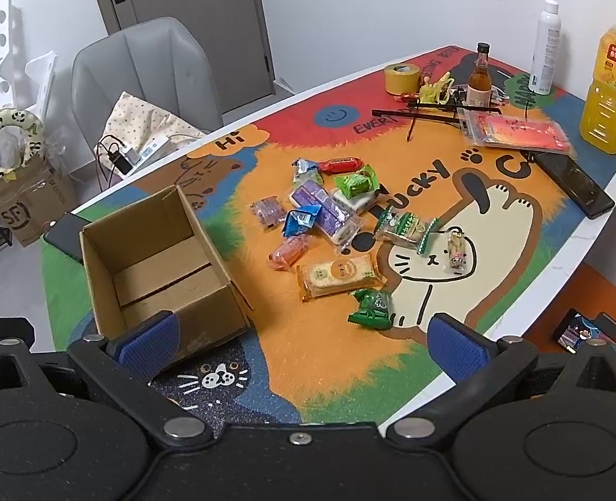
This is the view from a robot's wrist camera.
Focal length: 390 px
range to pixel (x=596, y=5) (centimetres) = 57.7
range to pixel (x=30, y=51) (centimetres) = 141.5
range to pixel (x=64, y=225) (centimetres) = 63.9
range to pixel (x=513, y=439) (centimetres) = 5.2
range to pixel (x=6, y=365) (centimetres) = 6.8
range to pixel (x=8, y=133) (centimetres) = 136.0
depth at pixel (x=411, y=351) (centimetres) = 43.0
